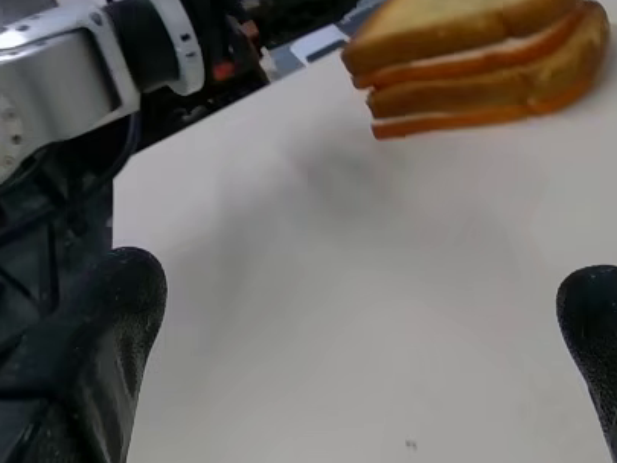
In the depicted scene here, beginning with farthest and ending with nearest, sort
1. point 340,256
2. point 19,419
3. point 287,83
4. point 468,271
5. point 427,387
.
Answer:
point 287,83 > point 340,256 > point 468,271 > point 427,387 > point 19,419

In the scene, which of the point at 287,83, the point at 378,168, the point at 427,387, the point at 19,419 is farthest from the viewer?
the point at 287,83

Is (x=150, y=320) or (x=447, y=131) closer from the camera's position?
(x=150, y=320)

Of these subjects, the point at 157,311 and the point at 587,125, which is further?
the point at 587,125

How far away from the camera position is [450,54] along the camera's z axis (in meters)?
0.394

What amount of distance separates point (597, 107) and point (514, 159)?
6.0cm

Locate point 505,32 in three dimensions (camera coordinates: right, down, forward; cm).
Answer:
(12.1, -12.2, 37.4)

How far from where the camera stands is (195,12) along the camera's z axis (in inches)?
13.00

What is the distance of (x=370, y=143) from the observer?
437mm

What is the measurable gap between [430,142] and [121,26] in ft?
0.675

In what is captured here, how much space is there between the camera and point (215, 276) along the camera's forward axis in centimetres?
37.8

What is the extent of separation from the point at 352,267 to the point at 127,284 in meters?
0.247

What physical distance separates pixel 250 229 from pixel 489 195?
159 mm

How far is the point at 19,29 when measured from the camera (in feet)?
0.998

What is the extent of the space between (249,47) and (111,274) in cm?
26.6

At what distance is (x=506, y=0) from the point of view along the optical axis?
14.86 inches

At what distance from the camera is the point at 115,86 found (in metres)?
0.320

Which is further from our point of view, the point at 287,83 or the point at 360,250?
the point at 287,83

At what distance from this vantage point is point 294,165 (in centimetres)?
45.9

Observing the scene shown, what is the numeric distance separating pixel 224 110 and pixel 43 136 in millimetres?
327

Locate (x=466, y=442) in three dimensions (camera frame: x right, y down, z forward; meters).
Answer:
(0.058, 0.078, 0.219)

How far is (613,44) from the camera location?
40.7 centimetres

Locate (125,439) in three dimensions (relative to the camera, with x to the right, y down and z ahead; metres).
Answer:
(-0.025, 0.029, 0.081)
